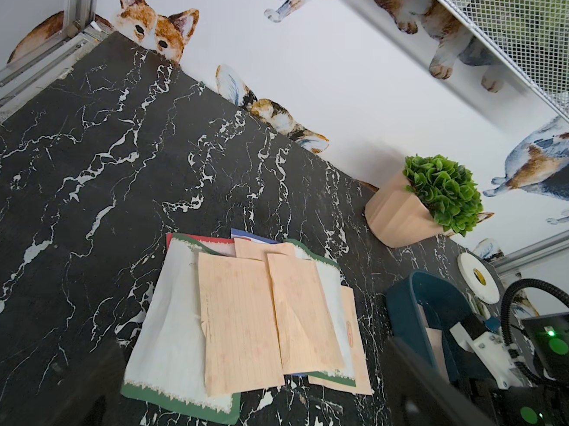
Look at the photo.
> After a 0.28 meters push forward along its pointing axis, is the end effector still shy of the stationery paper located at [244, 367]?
no
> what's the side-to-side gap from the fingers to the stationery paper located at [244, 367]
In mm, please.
11 millimeters to the left
